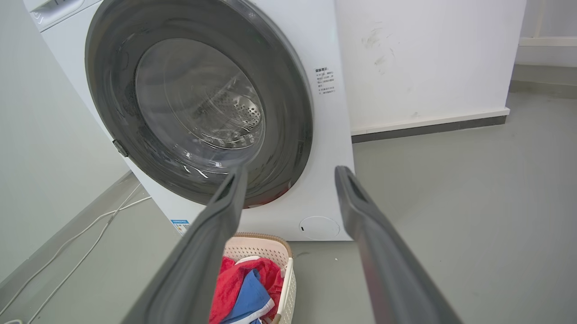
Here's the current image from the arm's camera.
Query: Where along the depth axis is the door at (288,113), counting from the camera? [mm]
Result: 385
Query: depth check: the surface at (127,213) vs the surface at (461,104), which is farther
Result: surface at (127,213)
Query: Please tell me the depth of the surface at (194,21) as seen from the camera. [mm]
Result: 335
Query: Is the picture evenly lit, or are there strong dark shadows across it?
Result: It is lit fairly evenly, with soft light and no strong dark shadows.
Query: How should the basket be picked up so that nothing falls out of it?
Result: Grip it firmly by the rim and keep it level as you lift.
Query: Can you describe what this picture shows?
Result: A white front-loading washing machine stands on a grey floor, with a light-coloured basket of red and blue cloth in front of it and two dark gripper fingers reaching into view.
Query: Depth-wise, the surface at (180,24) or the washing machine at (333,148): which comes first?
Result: surface at (180,24)
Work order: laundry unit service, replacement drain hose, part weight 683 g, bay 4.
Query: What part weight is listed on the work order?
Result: 683 g
